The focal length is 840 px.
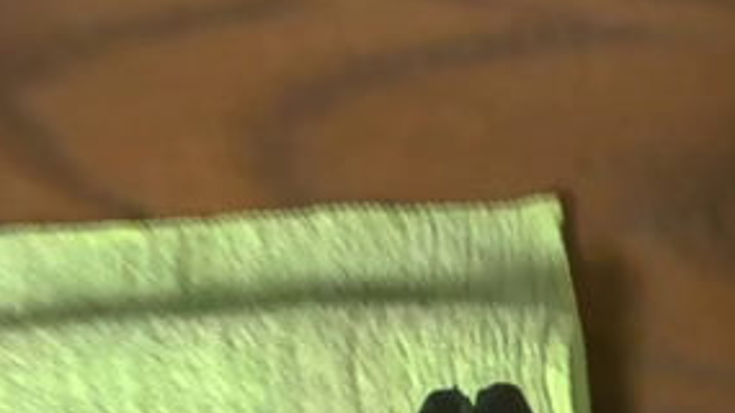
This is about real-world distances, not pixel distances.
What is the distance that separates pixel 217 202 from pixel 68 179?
47 millimetres

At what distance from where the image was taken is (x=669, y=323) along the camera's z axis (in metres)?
0.18

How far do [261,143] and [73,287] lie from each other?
0.06m

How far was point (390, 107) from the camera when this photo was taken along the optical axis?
217mm

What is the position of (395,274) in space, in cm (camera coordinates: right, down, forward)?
(0.8, 1.6, 20.7)

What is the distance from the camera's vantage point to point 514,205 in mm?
201

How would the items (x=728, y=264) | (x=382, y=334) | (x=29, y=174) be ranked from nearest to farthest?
1. (x=728, y=264)
2. (x=382, y=334)
3. (x=29, y=174)

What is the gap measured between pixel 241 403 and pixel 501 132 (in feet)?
0.30

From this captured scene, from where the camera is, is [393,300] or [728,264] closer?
[728,264]

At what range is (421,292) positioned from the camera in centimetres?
20.5

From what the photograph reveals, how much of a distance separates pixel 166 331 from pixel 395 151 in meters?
0.07

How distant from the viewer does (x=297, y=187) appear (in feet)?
0.73

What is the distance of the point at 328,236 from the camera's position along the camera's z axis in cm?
21.5

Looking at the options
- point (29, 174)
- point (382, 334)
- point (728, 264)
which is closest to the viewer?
point (728, 264)

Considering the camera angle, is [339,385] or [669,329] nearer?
[669,329]

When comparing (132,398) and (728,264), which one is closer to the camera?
(728,264)

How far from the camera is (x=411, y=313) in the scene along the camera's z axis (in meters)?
0.20

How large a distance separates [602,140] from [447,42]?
48 mm

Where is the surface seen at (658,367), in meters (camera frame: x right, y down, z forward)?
(0.066, 0.036, 0.185)

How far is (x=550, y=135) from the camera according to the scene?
202 millimetres

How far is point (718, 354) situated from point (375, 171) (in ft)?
0.30

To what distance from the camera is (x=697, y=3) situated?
0.20 m

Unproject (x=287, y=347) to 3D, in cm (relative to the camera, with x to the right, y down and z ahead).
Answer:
(-1.9, 3.4, 21.0)
